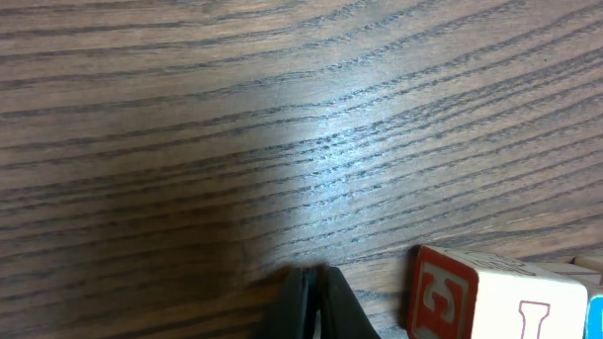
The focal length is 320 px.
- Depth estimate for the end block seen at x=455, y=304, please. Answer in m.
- 0.079 m
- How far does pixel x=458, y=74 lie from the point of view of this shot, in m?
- 0.106 m
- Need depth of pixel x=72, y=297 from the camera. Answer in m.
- 0.089 m
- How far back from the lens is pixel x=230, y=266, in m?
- 0.095 m
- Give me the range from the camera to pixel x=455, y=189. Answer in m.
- 0.105 m
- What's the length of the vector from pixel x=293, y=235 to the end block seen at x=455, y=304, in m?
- 0.047 m
